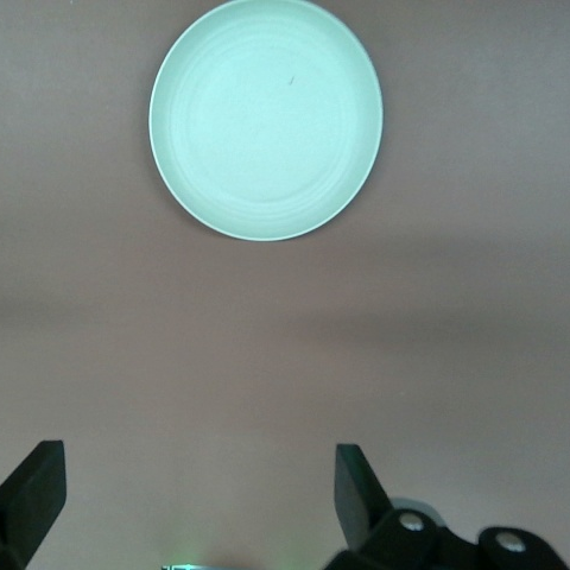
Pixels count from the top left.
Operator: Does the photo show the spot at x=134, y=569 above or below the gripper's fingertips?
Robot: below
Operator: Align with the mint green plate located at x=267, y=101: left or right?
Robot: right
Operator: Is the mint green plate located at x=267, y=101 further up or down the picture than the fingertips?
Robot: up
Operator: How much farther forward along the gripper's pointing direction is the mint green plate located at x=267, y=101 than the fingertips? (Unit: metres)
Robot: 0.32
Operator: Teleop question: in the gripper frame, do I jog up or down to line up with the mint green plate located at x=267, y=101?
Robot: up
